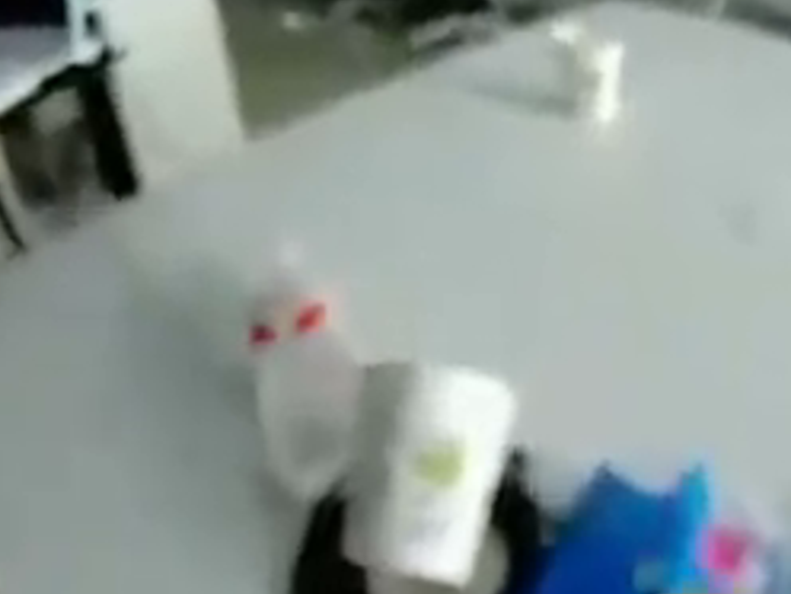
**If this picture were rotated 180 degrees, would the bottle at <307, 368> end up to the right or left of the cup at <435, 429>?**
right

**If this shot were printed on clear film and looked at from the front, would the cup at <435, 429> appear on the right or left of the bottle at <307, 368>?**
right

